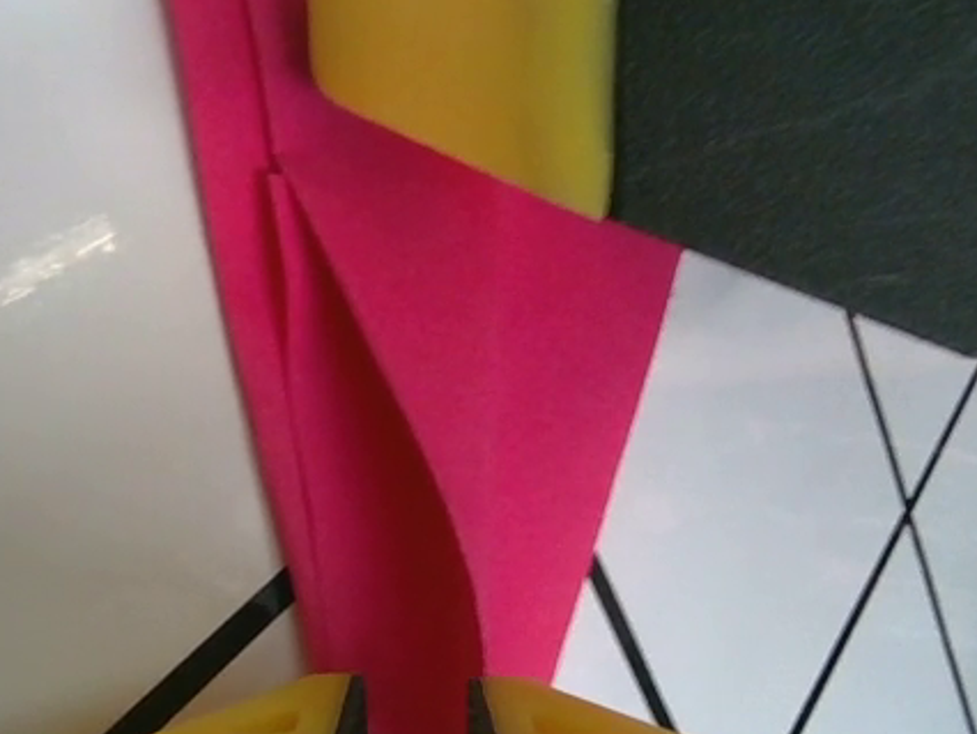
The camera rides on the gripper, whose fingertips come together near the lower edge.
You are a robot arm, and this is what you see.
up or down, gripper frame, gripper line to the paper at (442, 334), how far
up by 2.9 centimeters
How far forward must the end effector still travel before its fingertips come level with the paper at (442, 334)?
about 3.3 centimeters
Work out how far left or right the paper at (442, 334) is from the claw.
right by 0.3 centimeters
